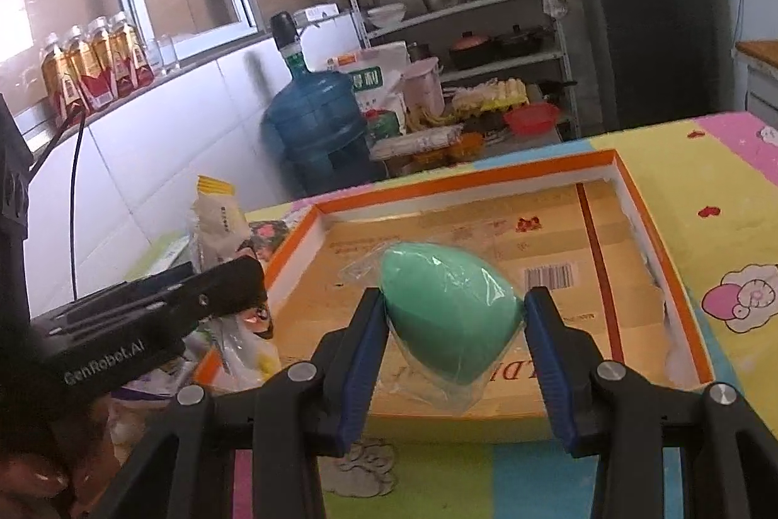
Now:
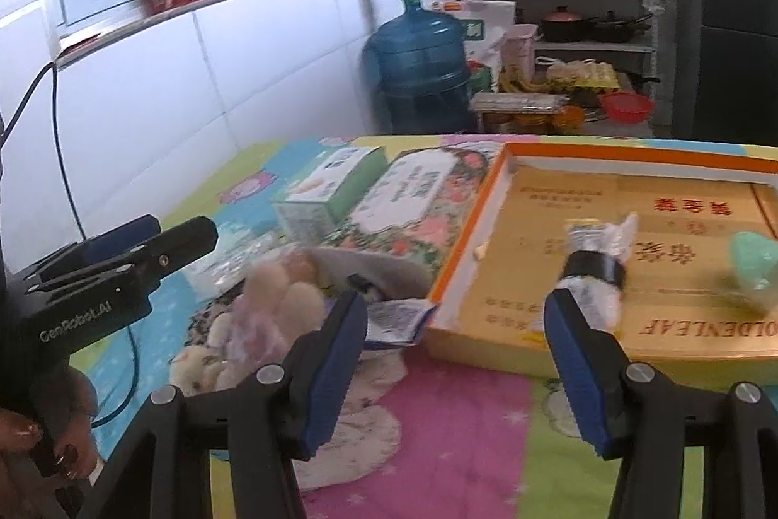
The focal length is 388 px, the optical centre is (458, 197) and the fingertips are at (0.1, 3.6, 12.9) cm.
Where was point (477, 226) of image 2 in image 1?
[270, 294]
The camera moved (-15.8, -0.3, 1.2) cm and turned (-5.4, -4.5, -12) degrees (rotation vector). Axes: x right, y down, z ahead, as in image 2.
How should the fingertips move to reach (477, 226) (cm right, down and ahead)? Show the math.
In image 1: (270, 294)
Lens distortion: too large to triangulate
Estimated depth ≈ 29.6 cm
Right of the camera = (x - centre x) · depth / focal length = (477 - 458) · 29.6 / 388 = 1.4 cm
Down from the camera = (y - centre y) · depth / focal length = (226 - 197) · 29.6 / 388 = 2.2 cm
From the fingertips = (right, down, depth) - fingertips = (1.4, 2.2, 29.6) - (0.1, 3.6, 12.9) = (1.3, -1.4, 16.7) cm
Would the fingertips close on that exact spot? no
